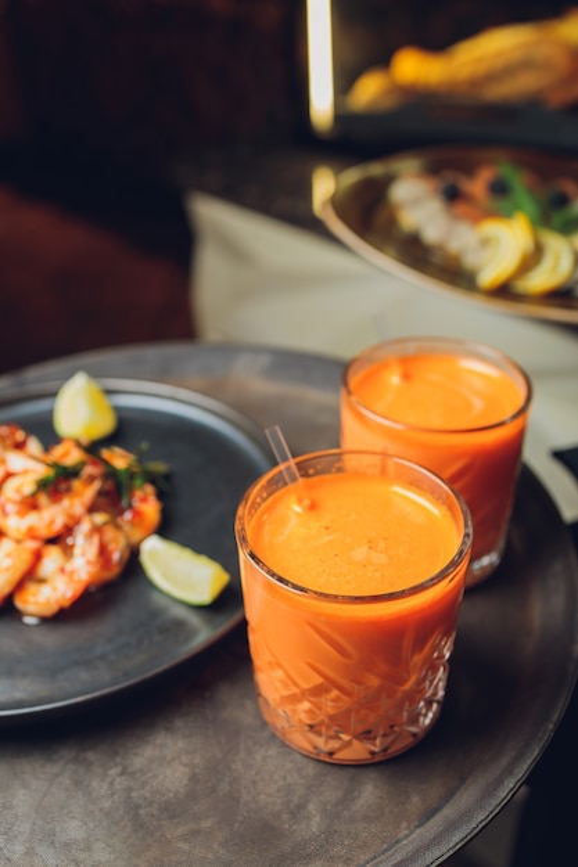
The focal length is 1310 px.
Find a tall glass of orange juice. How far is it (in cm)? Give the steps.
Location: (352, 601)
Edge pixels: (349, 762), (355, 452)
Size in the image = √((355 − 349)² + (762 − 452)²) = 310 px
True size ≈ 11.0 cm
Distance from the camera = focal length × true size ÷ size in the image = 1310 × 11.0 ÷ 310 = 46.5 cm
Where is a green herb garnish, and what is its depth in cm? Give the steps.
Location: (136, 474)
Edge pixels: (108, 475), (169, 471)
Size in the image = √((169 − 108)² + (475 − 471)²) = 61 px
True size ≈ 2.7 cm
Distance from the camera = focal length × true size ÷ size in the image = 1310 × 2.7 ÷ 61 = 58.0 cm
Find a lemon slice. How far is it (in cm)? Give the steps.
Location: (182, 571)
Edge pixels: (139, 547), (221, 592)
Size in the image = √((221 − 139)² + (592 − 547)²) = 94 px
True size ≈ 3.7 cm
Distance from the camera = focal length × true size ÷ size in the image = 1310 × 3.7 ÷ 94 = 51.6 cm
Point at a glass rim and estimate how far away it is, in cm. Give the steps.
Location: (337, 596)
Edge pixels: (234, 529), (470, 538)
Size in the image = √((470 − 234)² + (538 − 529)²) = 236 px
True size ≈ 8.1 cm
Distance from the camera = focal length × true size ÷ size in the image = 1310 × 8.1 ÷ 236 = 45.0 cm
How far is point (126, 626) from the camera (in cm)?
51.7
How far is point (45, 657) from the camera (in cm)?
50.4
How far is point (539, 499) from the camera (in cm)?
59.5
